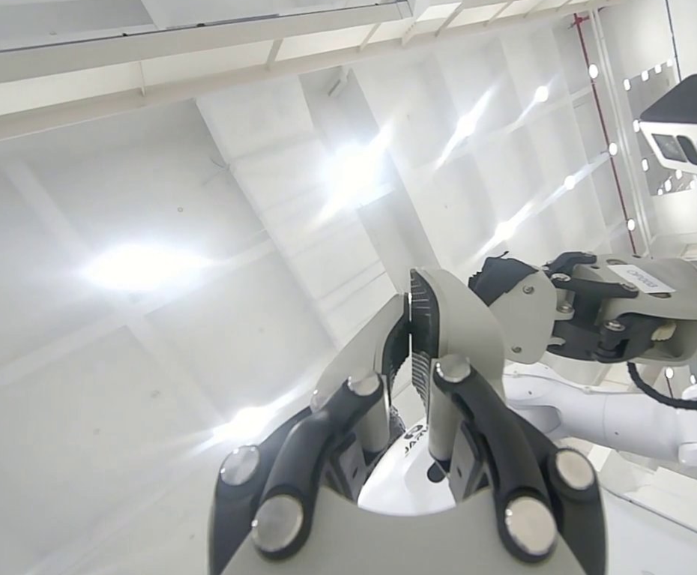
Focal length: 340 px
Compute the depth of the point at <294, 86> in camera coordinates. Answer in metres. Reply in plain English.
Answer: The distance between the lens and the point at <294, 86> is 4.752 metres.
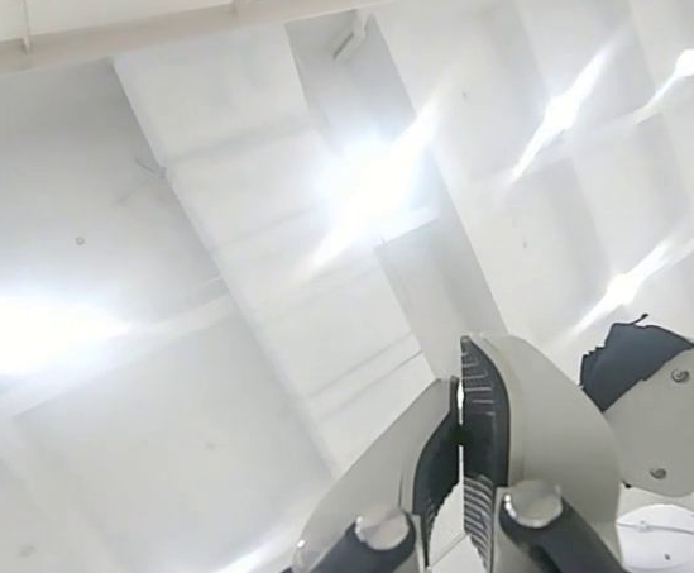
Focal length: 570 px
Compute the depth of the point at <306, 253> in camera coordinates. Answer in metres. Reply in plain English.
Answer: The distance between the lens and the point at <306, 253> is 5.014 metres.
